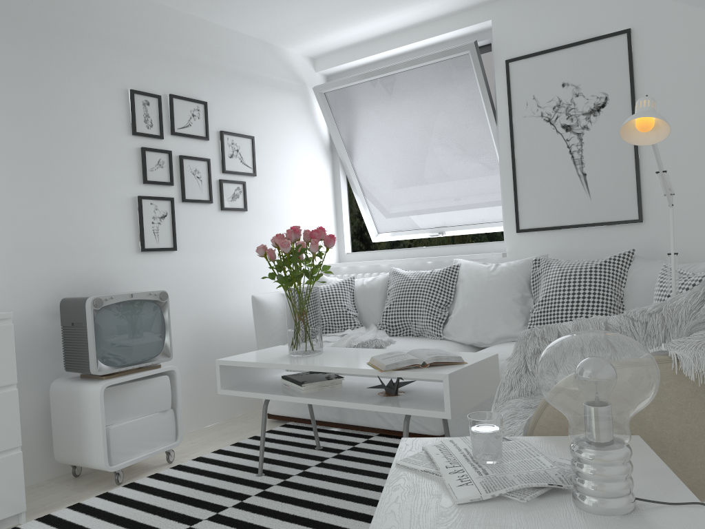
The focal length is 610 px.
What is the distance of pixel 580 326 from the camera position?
1954 millimetres

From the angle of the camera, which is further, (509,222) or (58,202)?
(509,222)

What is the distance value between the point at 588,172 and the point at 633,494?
9.41 feet

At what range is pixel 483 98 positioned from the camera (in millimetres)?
3930

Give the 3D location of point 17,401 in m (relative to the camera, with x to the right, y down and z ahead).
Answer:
(-1.29, 0.53, 2.35)

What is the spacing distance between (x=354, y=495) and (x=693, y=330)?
1382 millimetres

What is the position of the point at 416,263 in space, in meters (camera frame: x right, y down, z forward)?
(0.44, -0.01, 4.23)

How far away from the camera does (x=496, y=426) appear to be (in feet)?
3.75

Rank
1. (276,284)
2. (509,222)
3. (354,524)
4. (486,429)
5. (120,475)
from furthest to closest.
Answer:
1. (276,284)
2. (509,222)
3. (120,475)
4. (354,524)
5. (486,429)

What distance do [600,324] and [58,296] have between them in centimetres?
243

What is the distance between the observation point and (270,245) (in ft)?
13.7

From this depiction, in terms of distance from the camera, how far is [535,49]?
12.1 ft

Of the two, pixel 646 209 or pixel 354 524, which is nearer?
pixel 354 524

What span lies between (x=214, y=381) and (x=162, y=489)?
1.11m

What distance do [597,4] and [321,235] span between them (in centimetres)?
213

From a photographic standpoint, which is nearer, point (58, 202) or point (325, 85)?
point (58, 202)

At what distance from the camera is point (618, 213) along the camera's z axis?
344 centimetres

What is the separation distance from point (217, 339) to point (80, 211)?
1.13 metres

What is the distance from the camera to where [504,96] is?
3808 mm

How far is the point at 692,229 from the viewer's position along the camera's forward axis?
3.24 metres

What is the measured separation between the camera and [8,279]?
9.08 ft

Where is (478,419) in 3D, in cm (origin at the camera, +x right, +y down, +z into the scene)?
(24, 29, 115)

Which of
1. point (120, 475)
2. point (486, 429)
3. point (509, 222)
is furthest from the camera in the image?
point (509, 222)
